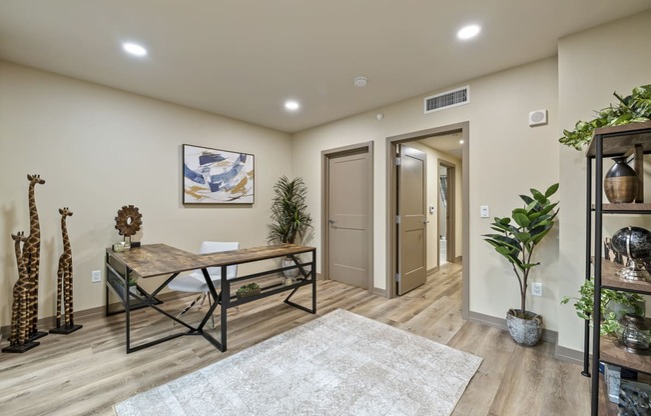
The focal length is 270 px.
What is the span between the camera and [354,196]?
4188 mm

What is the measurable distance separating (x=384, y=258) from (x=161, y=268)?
2.66 metres

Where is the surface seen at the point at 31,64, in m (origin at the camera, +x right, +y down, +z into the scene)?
(-2.81, -1.37, 2.60)

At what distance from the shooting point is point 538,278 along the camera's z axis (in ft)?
8.38

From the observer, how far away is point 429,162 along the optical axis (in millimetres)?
4922

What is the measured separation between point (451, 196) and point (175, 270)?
5.63 meters

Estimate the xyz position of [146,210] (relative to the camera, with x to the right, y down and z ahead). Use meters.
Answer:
(-2.22, 0.03, 3.37)

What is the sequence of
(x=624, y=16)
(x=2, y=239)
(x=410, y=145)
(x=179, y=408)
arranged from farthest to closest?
(x=410, y=145) > (x=2, y=239) > (x=624, y=16) > (x=179, y=408)

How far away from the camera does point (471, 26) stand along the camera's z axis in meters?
2.08

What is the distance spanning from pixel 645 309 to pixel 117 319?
4.63 m

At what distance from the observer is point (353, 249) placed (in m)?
4.21

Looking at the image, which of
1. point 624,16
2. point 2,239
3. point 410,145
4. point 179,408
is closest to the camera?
point 179,408

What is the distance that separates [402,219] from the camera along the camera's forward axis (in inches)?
150

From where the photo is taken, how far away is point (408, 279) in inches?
155

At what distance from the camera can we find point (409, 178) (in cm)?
402

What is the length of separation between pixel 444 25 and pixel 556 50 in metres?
1.16

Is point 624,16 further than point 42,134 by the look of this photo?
No

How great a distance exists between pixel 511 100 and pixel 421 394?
2742mm

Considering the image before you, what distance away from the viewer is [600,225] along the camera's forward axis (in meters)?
1.39

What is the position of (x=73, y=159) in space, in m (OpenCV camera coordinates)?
(-2.67, -0.51, 2.87)

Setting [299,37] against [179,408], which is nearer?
[179,408]

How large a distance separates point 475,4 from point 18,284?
13.8ft

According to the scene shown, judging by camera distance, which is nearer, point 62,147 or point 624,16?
point 624,16
